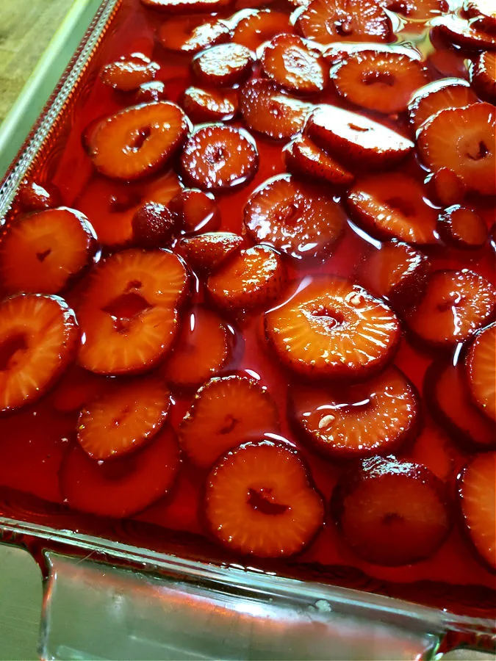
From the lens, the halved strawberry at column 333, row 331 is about 21 cm away.
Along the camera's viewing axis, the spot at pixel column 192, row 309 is 23 cm out.
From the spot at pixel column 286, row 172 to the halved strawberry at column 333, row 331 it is 6 cm.
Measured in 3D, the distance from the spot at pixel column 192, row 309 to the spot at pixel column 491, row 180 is 10 cm.
